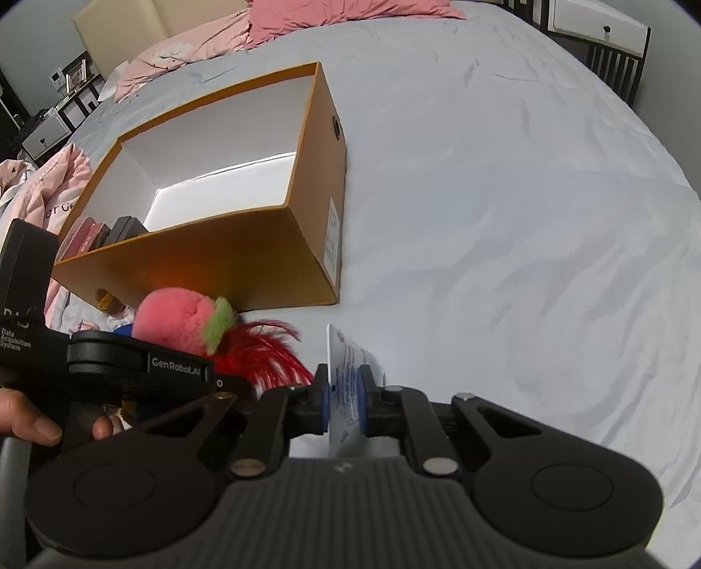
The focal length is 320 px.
- The surface at (x=476, y=219) is how far from the camera? No need to be exact.
- Somewhere near 271 millimeters.
- The surface at (x=465, y=192) is how far from the camera? No need to be exact.
- Somewhere near 290 millimeters.
- The surface at (x=478, y=320) is how far from the camera? No need to be exact.
- Somewhere near 223 millimeters.
- The surface at (x=539, y=52) is how far from the camera? No need to be exact.
- Somewhere near 466 millimeters.
- The surface at (x=356, y=263) is how far from the camera? No need to be exact.
- Somewhere near 272 millimeters.
- The surface at (x=243, y=194) is how far from the camera? No need to be exact.
- Somewhere near 357 millimeters.
- So how far away from us is the surface at (x=357, y=280) in this picture? No need to be exact.
- Close to 263 millimeters.
